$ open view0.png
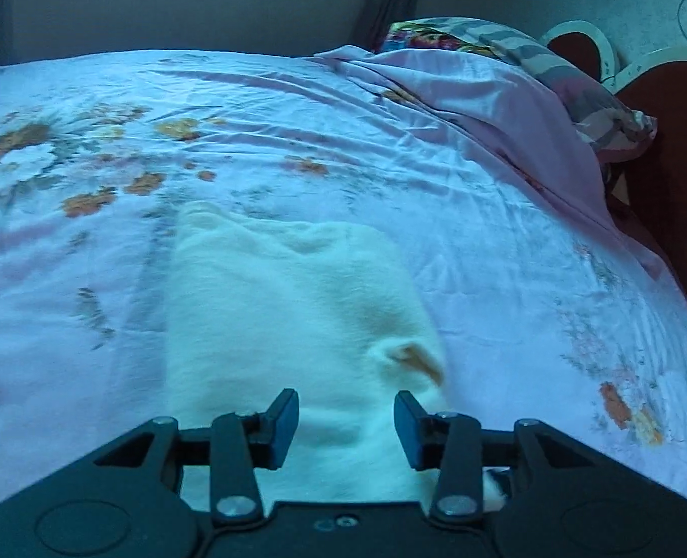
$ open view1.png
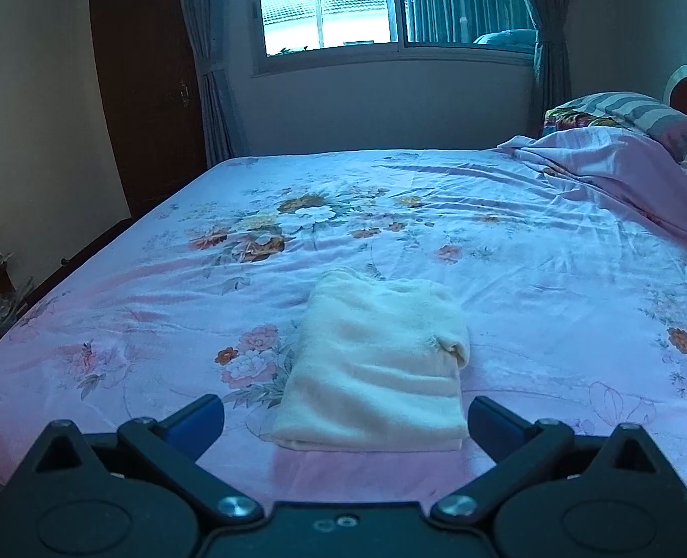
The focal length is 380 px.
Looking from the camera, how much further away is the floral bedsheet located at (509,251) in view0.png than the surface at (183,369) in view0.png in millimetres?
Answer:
251 millimeters
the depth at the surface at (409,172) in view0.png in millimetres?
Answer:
542 millimeters
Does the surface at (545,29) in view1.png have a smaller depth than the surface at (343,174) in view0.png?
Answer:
no
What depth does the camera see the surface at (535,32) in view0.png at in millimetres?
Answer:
1163 millimeters
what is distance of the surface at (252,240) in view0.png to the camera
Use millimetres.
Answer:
328 millimeters
